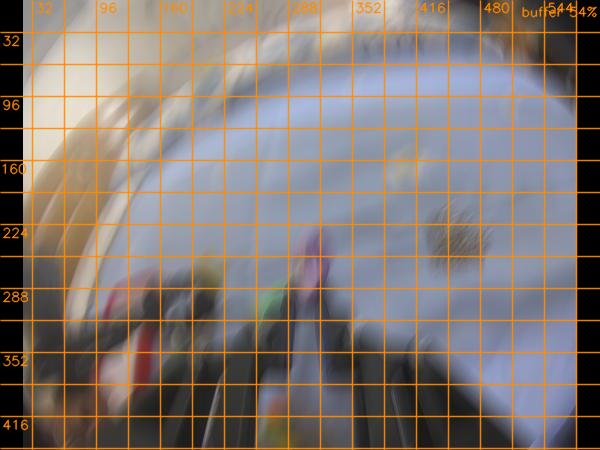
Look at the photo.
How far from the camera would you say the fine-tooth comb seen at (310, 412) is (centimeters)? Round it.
11 cm.
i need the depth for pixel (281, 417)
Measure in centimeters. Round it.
11 cm.
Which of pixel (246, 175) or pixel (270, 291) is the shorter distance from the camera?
Pixel (270, 291).
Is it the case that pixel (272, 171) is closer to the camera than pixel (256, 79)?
Yes.
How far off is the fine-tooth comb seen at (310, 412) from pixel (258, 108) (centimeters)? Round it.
64 cm.
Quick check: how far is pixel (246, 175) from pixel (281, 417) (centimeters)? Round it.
32 cm.
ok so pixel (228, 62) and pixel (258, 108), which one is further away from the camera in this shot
Pixel (228, 62).
